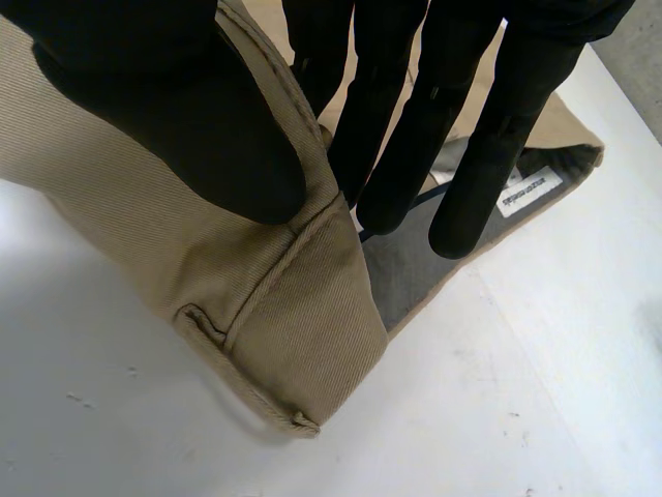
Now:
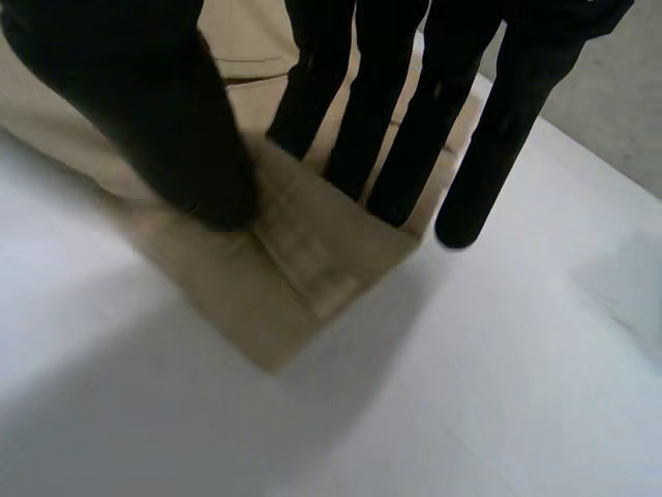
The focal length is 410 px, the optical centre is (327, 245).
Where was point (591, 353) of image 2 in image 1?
[631, 361]
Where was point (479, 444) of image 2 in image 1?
[545, 380]
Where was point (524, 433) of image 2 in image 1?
[572, 386]
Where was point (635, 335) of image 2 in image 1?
out of view
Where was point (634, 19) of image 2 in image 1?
out of view
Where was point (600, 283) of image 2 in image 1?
[659, 318]
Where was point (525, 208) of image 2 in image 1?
[622, 241]
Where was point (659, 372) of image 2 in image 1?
out of view
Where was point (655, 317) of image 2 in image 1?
out of view
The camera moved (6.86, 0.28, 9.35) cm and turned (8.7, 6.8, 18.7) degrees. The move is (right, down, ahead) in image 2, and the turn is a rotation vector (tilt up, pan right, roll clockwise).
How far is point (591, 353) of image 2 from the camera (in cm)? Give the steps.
In image 1: (631, 361)
Lens distortion: small
Corrected for the turn = (631, 361) rotated by (-8.7, -6.8, -18.7) degrees = (600, 324)
Shift in y = 324 - 353 = -29 px
Pixels from centre = 324 - 245 = 79 px
Depth = (focal length * move down - pixels from centre * move ahead) / shift = (410 * 0.28 - 79 * 9.35) / (-29) = (114.8 - 738.65) / (-29) = -623.85 / (-29) = 21.5 cm
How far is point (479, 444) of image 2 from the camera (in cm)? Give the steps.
In image 1: (545, 380)
Lens distortion: small
Corrected for the turn = (545, 380) rotated by (-8.7, -6.8, -18.7) degrees = (536, 371)
Shift in y = 371 - 444 = -73 px
Pixels from centre = 371 - 245 = 126 px
Depth = (focal length * move down - pixels from centre * move ahead) / shift = (410 * 0.28 - 126 * 9.35) / (-73) = (114.8 - 1178.1) / (-73) = -1063.3 / (-73) = 14.6 cm
